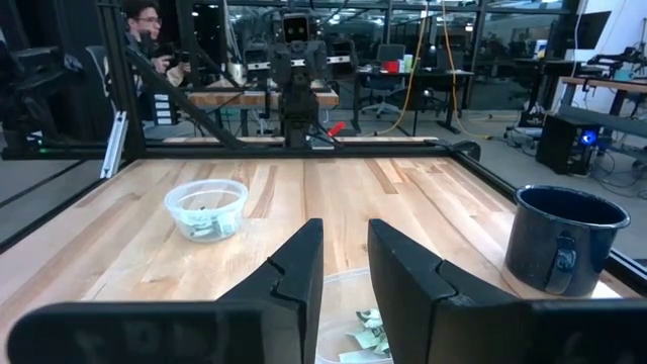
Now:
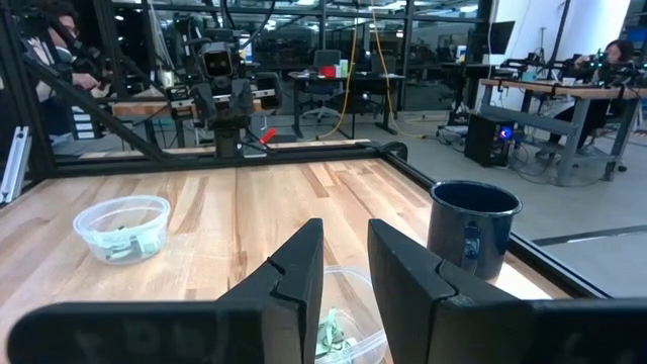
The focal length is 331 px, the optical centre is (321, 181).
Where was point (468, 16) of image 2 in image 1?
[551, 7]
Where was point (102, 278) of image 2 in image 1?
[187, 253]
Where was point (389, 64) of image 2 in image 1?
[456, 59]
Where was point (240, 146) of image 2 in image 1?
[308, 137]
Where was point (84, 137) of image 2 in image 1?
[163, 122]
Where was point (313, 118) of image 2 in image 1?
[373, 114]
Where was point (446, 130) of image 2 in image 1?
[516, 132]
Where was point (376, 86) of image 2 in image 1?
[441, 82]
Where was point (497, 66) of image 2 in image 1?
[584, 62]
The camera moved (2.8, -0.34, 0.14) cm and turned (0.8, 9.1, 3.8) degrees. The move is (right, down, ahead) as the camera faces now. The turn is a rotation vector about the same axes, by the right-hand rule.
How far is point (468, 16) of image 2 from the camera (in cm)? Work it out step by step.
Same point in image 1: (551, 7)
Lens distortion: small
With the camera's turn undone = (551, 7) rotated by (-0.8, -9.1, -3.8) degrees = (469, 16)
Parallax in x = 469 - 468 = 1 px, too small to triangulate
Estimated depth ≈ 417.8 cm
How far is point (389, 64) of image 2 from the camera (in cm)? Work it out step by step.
Same point in image 1: (456, 59)
Lens distortion: small
With the camera's turn undone = (456, 59) rotated by (-0.8, -9.1, -3.8) degrees = (390, 63)
Parallax in x = 390 - 389 = 1 px, too small to triangulate
Estimated depth ≈ 415.7 cm
